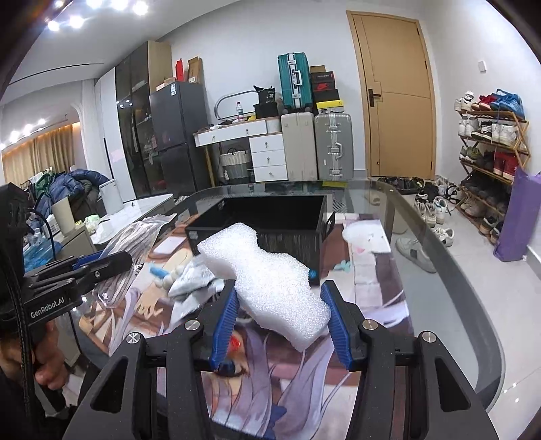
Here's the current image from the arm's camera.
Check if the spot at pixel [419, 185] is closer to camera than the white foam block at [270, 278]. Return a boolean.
false
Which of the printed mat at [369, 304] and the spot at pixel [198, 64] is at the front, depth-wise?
printed mat at [369, 304]
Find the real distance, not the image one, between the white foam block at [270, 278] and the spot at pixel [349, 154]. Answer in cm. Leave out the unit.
192.4
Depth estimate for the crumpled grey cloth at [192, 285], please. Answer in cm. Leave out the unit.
20.1
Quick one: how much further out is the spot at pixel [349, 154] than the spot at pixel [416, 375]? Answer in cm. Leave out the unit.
170.5
